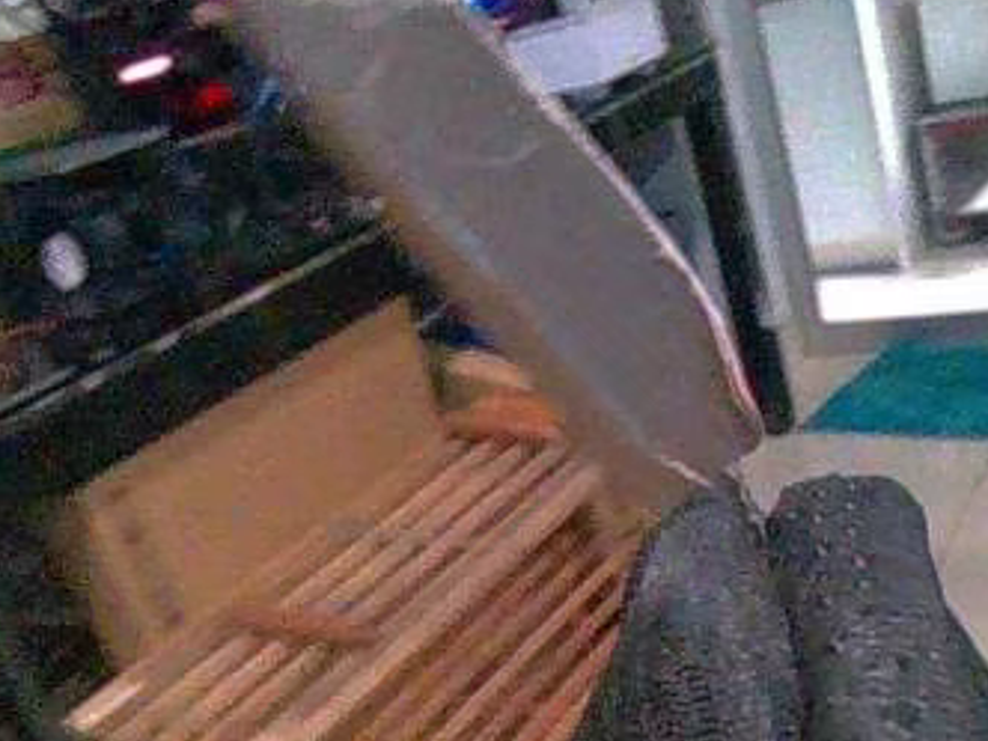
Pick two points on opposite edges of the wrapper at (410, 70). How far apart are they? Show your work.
Real size: about 1.7 cm
Edges: (325, 144), (474, 16)
Size in the image = sqrt((474 - 325)^2 + (144 - 16)^2) = 196 px
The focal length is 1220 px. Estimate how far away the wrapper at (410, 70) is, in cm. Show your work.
Depth = focal length * real size / size in the image = 1220 * 1.7 / 196 = 10.6 cm
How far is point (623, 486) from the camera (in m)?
0.109
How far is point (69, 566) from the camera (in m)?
0.995
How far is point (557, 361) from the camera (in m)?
0.106
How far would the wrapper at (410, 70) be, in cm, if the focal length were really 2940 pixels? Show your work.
Depth = focal length * real size / size in the image = 2940 * 1.7 / 196 = 25.5 cm
